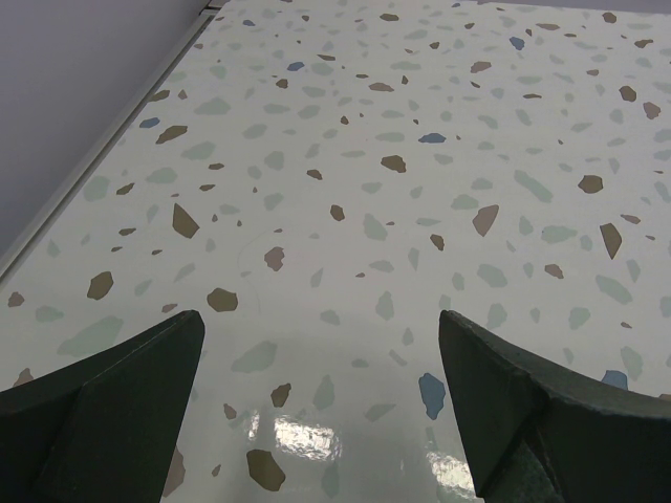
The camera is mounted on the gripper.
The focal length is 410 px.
the spot at (180,168) observed depth - 291 millimetres
more distant: the spot at (287,485) or the spot at (456,328) - the spot at (287,485)
est. distance the spot at (541,339) to the spot at (412,189) - 120 millimetres
the spot at (632,400) camera depth - 72 millimetres
closer to viewer the spot at (587,23) vs the spot at (541,339) - the spot at (541,339)
the spot at (412,189) distance to camera - 271 millimetres
